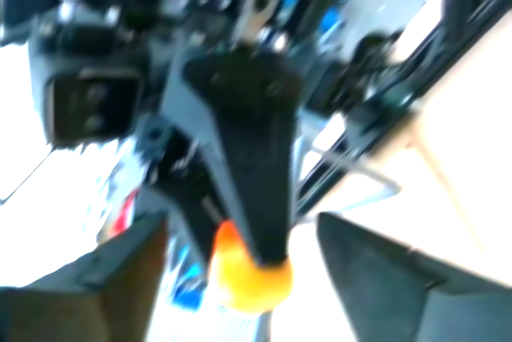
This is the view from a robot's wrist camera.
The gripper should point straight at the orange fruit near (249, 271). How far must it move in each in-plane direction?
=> 0.001 metres to the right, 0.013 metres down
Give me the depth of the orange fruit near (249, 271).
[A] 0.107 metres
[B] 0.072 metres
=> [A]
